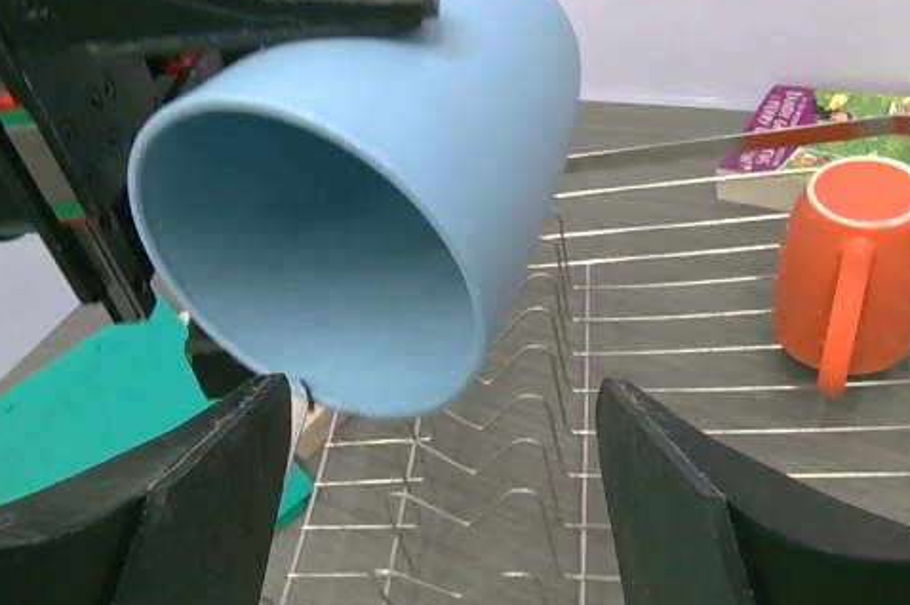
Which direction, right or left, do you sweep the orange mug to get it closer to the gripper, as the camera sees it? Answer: left
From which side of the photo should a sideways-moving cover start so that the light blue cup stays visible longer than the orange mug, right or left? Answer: right
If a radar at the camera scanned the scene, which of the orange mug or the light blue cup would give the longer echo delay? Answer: the orange mug
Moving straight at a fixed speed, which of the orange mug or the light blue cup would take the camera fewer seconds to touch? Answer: the light blue cup
